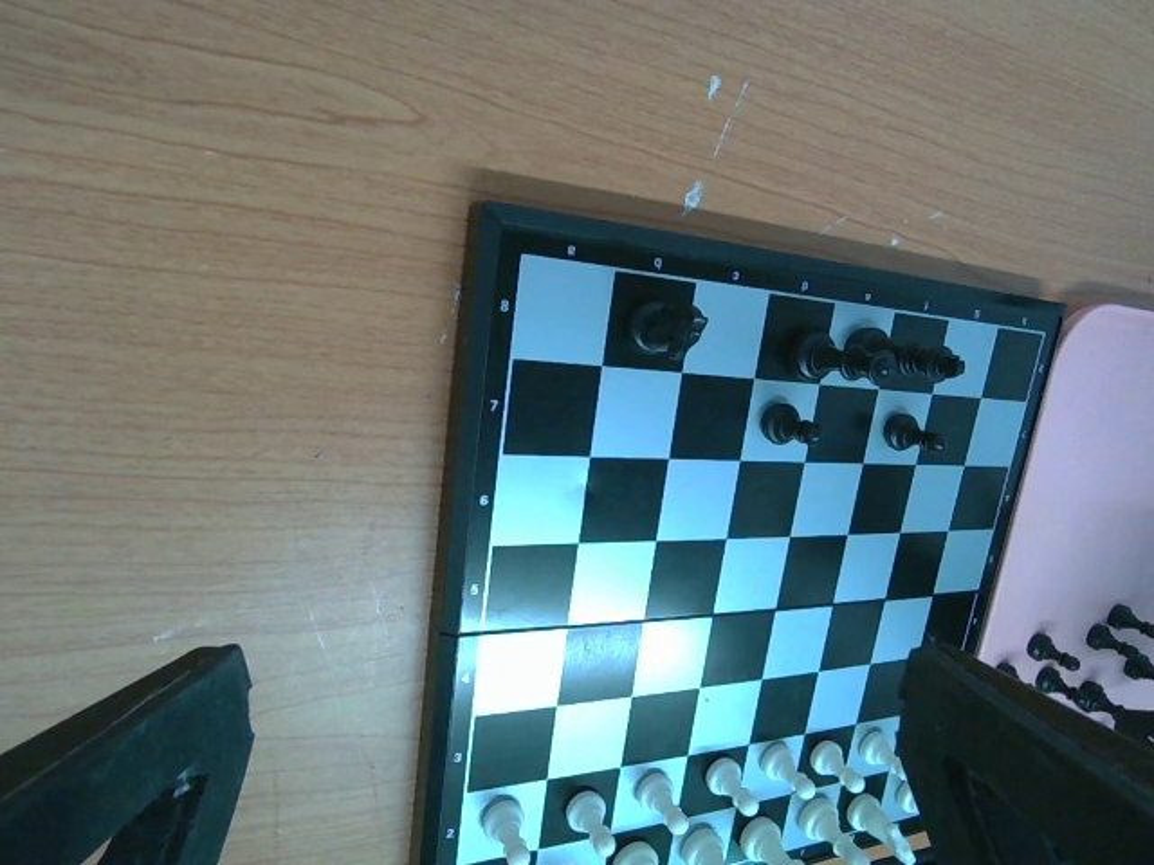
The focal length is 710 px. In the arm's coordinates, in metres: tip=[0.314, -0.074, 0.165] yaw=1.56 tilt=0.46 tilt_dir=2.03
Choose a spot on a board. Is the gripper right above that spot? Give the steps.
Board: at (675, 590)
Spot straight below the gripper: (387, 443)
Error right in the picture ≈ 0.102 m
Error up in the picture ≈ -0.065 m
Picture right, in the arm's axes = (cos(yaw), sin(yaw)) = (cos(1.56), sin(1.56)) = (0.011, 1.000)
Picture up, in the arm's axes = (-sin(yaw), cos(yaw)) = (-1.000, 0.011)
Move = error right · picture right + error up · picture up = 0.102 · (0.011, 1.000) + (-0.065) · (-1.000, 0.011) = (0.066, 0.101) m
Target = tip + move = (0.314, -0.074) + (0.066, 0.101) = (0.380, 0.027) m
Length of the move = √(0.066² + 0.101²) = 0.121 m
Lined up (within 0.02 m)? 0.121 ≥ 0.02, so no
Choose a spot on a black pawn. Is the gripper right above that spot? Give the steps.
Black pawn: at (783, 424)
Spot straight below the gripper: (387, 443)
Error right in the picture ≈ 0.142 m
Error up in the picture ≈ -0.001 m
Picture right, in the arm's axes = (cos(yaw), sin(yaw)) = (cos(1.56), sin(1.56)) = (0.011, 1.000)
Picture up, in the arm's axes = (-sin(yaw), cos(yaw)) = (-1.000, 0.011)
Move = error right · picture right + error up · picture up = 0.142 · (0.011, 1.000) + (-0.001) · (-1.000, 0.011) = (0.003, 0.142) m
Target = tip + move = (0.314, -0.074) + (0.003, 0.142) = (0.317, 0.068) m
Length of the move = √(0.003² + 0.142²) = 0.142 m
Lined up (within 0.02 m)? 0.142 ≥ 0.02, so no
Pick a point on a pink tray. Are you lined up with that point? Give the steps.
Pink tray: at (1079, 545)
Spot straight below the gripper: (387, 443)
Error right in the picture ≈ 0.375 m
Error up in the picture ≈ -0.096 m
Picture right, in the arm's axes = (cos(yaw), sin(yaw)) = (cos(1.56), sin(1.56)) = (0.011, 1.000)
Picture up, in the arm's axes = (-sin(yaw), cos(yaw)) = (-1.000, 0.011)
Move = error right · picture right + error up · picture up = 0.375 · (0.011, 1.000) + (-0.096) · (-1.000, 0.011) = (0.100, 0.374) m
Target = tip + move = (0.314, -0.074) + (0.100, 0.374) = (0.414, 0.300) m
Length of the move = √(0.100² + 0.374²) = 0.387 m
Lined up (within 0.02 m)? 0.387 ≥ 0.02, so no
